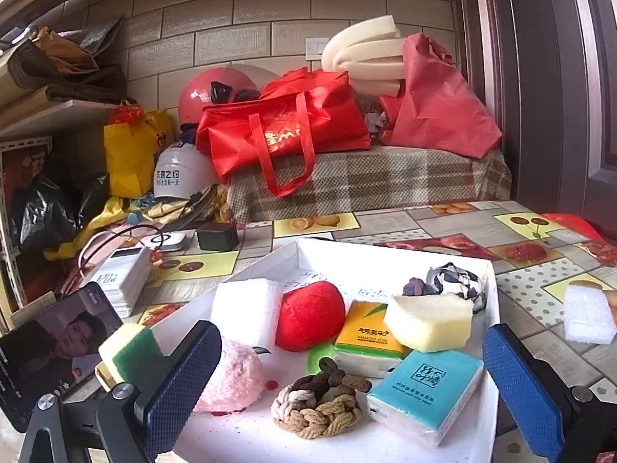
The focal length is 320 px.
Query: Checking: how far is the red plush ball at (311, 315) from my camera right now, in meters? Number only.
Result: 0.227
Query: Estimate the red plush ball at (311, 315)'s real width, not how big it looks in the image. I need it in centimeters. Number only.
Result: 5.6
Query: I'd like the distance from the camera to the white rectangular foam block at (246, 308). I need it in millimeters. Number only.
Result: 227
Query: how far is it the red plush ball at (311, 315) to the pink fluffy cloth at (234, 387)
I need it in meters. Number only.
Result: 0.078
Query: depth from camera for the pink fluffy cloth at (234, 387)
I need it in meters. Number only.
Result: 0.174
